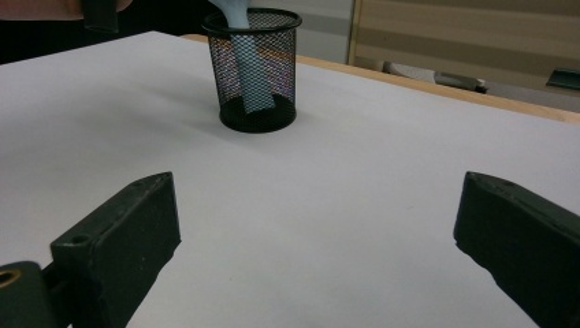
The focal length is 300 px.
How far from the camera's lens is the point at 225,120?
0.303 metres

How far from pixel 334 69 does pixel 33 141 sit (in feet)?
1.348

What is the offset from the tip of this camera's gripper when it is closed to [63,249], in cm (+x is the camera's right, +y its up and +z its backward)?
(-5.0, -0.9, 5.9)

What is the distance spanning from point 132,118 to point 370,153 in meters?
0.250

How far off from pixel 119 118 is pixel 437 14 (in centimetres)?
131.0

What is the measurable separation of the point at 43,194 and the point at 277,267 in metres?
0.186

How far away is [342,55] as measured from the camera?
4.852 feet

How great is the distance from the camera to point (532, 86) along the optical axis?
116.2 centimetres

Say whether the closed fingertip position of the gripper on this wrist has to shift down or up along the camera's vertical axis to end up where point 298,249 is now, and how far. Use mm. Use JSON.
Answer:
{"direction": "down", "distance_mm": 47}

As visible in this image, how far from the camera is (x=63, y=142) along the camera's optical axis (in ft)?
0.913

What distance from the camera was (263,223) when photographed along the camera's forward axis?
0.201 metres

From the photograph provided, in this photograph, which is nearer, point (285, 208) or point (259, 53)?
point (285, 208)

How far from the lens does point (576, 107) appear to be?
126.3cm

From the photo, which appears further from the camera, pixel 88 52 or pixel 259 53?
pixel 88 52

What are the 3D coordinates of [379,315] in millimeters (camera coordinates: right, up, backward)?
(46, -78, -151)

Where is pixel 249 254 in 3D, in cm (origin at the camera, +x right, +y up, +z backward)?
(-2.4, -5.5, -18.0)

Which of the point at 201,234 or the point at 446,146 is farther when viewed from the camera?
the point at 446,146

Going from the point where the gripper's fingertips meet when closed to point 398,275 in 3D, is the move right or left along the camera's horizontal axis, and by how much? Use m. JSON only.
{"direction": "right", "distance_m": 0.054}

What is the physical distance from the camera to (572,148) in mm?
277

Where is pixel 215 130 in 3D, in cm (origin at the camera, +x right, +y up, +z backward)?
(-7.4, 3.3, -29.9)

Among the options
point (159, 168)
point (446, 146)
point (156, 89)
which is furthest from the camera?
point (156, 89)

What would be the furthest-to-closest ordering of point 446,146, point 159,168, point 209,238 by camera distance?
point 446,146
point 159,168
point 209,238

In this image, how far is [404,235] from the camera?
0.193 meters

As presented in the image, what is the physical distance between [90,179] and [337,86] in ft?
0.963

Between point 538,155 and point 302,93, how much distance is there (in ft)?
0.814

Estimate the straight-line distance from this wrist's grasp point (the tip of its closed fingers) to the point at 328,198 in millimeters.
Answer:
112

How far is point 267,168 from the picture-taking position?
9.79 inches
